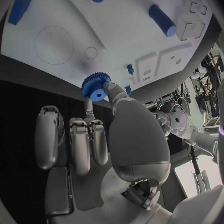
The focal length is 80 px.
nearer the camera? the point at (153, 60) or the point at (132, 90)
The point at (153, 60)
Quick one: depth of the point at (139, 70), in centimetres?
Roughly 18.1 centimeters
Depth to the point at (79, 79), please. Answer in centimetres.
Roughly 15.8 centimeters
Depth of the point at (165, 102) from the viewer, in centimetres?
Roughly 137.8 centimeters
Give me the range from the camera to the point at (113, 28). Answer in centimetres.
Roughly 7.2 centimeters
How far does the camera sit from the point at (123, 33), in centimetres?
Roughly 8.1 centimeters
